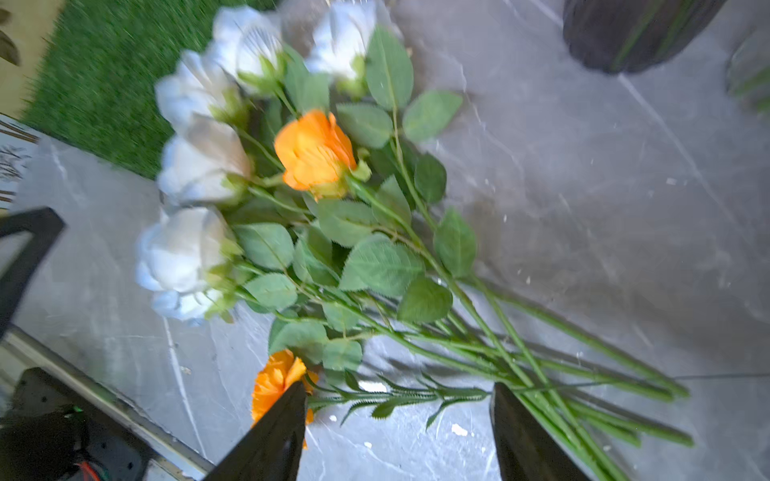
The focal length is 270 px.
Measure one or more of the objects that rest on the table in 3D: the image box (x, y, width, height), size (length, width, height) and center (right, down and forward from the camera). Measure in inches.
white rose: [136, 207, 92, 113]; [3.5, 2.1, 3.8]; [-5.6, 0.9, 9.3] in

